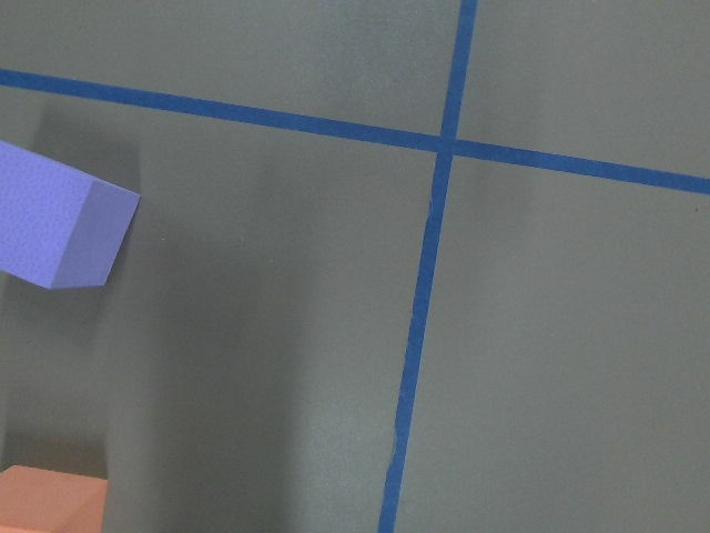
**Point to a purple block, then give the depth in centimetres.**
(57, 233), 26.1 centimetres

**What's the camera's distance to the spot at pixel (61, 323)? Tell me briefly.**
The spot at pixel (61, 323) is at a depth of 32.1 centimetres.

